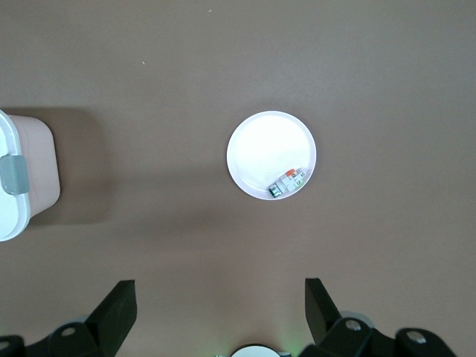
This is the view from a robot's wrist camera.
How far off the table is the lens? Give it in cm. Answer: 61.0
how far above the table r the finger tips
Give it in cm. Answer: 46.2
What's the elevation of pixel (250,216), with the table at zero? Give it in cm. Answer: 0.0
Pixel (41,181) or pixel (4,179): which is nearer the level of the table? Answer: pixel (41,181)
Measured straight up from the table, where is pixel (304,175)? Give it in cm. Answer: 2.0
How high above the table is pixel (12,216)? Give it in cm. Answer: 15.6
